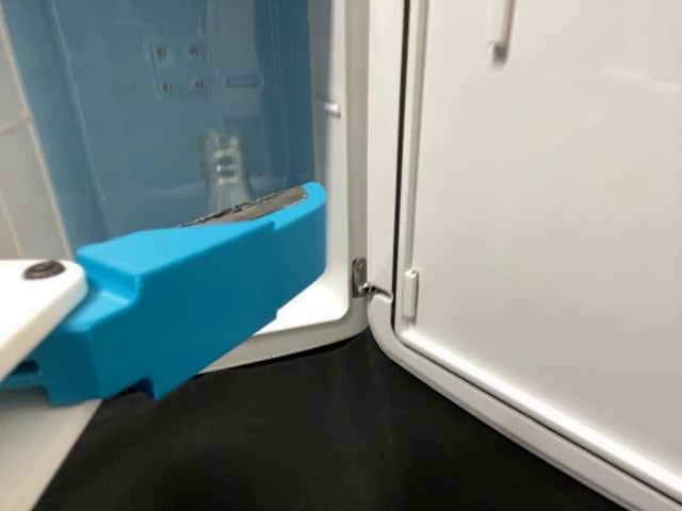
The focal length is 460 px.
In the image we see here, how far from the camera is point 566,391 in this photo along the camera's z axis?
10.05 inches

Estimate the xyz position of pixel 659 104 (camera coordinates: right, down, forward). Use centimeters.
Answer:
(12.8, -6.0, 18.7)

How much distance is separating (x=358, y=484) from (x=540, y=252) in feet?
0.545

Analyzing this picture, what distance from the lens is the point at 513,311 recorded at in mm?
266

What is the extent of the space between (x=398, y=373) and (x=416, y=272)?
8.5cm

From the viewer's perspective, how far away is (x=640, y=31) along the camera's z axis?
0.184 meters

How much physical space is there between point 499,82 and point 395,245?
0.405 feet

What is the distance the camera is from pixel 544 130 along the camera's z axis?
0.736 feet

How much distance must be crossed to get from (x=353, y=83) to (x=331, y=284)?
0.564ft

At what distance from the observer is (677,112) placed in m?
0.183

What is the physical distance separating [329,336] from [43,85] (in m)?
0.315

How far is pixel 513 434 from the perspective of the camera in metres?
0.287

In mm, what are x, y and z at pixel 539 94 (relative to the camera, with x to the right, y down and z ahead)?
(96, -76, 221)

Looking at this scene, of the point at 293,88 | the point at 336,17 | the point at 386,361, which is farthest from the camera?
the point at 293,88

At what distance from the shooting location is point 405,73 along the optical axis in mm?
273

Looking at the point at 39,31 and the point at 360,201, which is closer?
the point at 360,201

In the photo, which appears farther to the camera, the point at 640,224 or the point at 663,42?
the point at 640,224

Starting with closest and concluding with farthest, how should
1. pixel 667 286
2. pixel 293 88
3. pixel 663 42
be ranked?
1. pixel 663 42
2. pixel 667 286
3. pixel 293 88

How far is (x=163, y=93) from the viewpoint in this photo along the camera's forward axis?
447 millimetres

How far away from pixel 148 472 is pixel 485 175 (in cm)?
26.5

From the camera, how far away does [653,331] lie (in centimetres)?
21.2

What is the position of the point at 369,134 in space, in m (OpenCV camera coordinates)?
(0.021, -0.080, 0.306)

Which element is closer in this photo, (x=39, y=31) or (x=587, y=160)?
(x=587, y=160)
